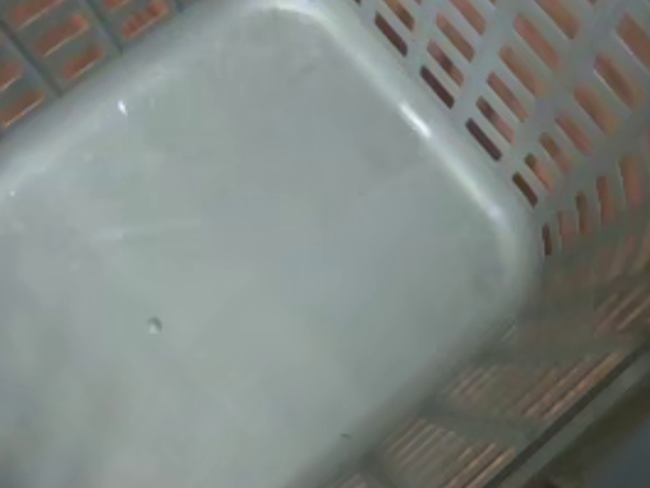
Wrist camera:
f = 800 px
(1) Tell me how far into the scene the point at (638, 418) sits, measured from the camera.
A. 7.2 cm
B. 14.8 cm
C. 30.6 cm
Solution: B. 14.8 cm
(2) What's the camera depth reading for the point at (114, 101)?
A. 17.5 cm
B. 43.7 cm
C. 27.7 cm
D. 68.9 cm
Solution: B. 43.7 cm
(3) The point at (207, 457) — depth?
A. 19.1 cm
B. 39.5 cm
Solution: B. 39.5 cm
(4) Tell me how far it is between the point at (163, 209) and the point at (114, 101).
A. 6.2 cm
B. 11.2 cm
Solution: A. 6.2 cm
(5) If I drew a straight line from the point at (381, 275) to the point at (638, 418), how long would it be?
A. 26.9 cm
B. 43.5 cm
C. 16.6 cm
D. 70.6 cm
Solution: A. 26.9 cm
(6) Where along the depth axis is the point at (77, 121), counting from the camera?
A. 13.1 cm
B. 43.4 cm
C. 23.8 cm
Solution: B. 43.4 cm
